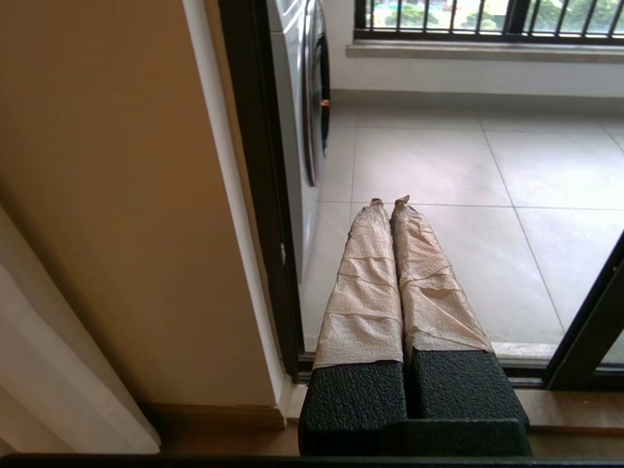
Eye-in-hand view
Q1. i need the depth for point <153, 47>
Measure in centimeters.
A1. About 49 centimeters

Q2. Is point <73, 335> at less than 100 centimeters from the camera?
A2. Yes

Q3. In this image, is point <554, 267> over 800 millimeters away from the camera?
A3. Yes

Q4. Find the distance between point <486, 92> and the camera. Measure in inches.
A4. About 92 inches

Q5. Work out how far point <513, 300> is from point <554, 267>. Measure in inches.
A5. About 9 inches

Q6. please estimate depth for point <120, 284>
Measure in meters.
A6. About 0.82 meters

